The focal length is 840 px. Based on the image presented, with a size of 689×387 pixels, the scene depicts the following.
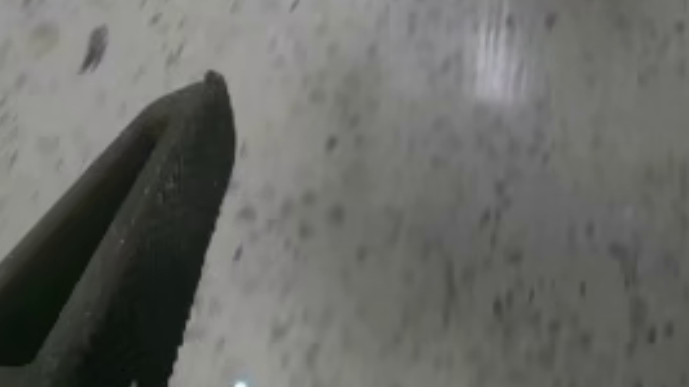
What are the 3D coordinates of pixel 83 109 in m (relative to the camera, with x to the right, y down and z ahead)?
(-0.059, -0.020, 0.203)

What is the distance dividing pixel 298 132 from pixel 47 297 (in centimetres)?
10.8

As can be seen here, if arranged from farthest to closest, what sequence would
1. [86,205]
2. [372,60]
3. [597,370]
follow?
[372,60] > [597,370] > [86,205]

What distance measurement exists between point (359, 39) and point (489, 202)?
49mm

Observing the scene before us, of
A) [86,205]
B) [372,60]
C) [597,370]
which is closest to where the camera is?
[86,205]

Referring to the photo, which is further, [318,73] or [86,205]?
[318,73]

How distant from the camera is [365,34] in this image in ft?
0.645

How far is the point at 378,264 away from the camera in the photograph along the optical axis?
0.186 metres

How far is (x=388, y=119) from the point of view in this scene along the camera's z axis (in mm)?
192

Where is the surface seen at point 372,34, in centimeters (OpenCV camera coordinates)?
(0.7, -3.7, 19.6)

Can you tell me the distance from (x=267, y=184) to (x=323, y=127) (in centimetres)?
1.8

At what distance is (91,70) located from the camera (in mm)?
204

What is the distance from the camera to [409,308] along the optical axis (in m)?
0.183

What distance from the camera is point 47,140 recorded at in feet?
0.664

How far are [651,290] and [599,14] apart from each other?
0.065 metres

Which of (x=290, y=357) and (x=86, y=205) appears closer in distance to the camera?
(x=86, y=205)

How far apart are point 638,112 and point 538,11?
0.033m

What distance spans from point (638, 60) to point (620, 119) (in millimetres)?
15

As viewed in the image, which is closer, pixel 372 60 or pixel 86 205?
pixel 86 205

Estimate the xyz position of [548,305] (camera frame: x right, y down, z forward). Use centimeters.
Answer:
(4.4, 2.4, 17.9)

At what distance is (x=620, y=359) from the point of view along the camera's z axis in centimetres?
17.4

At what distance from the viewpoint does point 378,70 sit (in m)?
0.194

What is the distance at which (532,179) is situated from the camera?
7.26 inches
